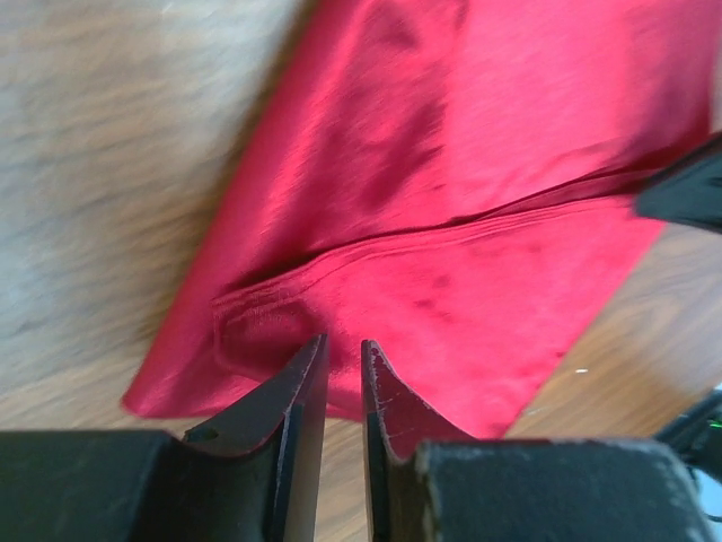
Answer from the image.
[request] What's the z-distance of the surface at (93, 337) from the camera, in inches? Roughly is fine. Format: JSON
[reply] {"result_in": 6}
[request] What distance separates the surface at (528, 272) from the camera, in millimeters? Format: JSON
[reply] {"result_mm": 237}
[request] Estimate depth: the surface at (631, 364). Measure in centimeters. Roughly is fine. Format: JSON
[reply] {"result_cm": 35}
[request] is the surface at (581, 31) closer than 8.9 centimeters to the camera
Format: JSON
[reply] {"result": false}
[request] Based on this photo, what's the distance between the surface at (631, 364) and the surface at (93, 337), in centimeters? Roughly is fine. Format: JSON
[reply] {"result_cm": 37}
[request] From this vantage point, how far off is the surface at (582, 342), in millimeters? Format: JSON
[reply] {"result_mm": 301}
